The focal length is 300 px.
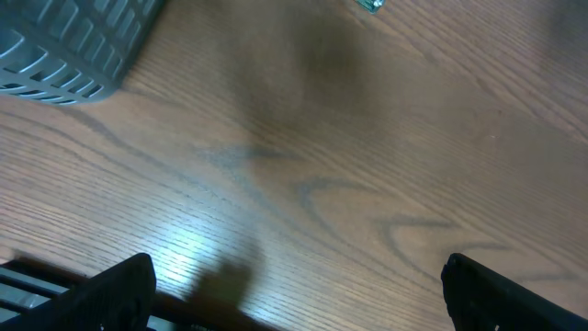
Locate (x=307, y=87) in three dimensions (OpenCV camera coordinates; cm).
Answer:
(1.4, -9.2, 34.9)

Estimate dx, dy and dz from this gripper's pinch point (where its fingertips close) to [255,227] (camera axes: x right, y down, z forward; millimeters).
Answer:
(-43, 34, 235)

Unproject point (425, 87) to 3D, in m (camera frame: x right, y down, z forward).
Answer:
(0.168, -0.101, 0.382)

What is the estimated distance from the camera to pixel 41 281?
0.904ft

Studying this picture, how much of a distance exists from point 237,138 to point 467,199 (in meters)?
0.304

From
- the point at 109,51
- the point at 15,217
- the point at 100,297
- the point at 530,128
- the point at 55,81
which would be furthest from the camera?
the point at 530,128

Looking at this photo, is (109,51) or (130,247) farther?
(130,247)

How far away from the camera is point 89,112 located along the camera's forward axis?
0.301 metres

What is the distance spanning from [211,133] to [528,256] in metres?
0.447

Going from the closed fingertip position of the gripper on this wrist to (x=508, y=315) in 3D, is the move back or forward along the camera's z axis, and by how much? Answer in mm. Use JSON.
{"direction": "back", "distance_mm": 28}

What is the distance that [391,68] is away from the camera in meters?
0.373

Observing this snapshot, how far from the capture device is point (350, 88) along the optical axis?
360 mm

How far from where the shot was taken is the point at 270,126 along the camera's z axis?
0.339 m

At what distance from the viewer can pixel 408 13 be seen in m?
0.381

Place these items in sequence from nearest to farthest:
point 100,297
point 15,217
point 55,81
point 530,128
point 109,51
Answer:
1. point 100,297
2. point 55,81
3. point 109,51
4. point 15,217
5. point 530,128

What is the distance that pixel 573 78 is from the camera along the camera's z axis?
0.432 m

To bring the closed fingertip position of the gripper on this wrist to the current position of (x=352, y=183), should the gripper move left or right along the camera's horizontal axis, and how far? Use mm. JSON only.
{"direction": "right", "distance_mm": 69}

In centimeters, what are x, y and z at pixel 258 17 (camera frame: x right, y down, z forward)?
(-4.2, -17.1, 34.0)

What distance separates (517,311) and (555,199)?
1.563ft

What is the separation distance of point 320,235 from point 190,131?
0.185m

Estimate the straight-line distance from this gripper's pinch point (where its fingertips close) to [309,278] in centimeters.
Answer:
26.4

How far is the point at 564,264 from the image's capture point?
41.5 cm

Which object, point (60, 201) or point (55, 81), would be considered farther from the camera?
point (60, 201)

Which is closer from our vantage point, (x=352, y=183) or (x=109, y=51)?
(x=109, y=51)

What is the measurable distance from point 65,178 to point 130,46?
0.146 m

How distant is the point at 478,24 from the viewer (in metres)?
0.402

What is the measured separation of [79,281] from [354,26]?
1.350ft
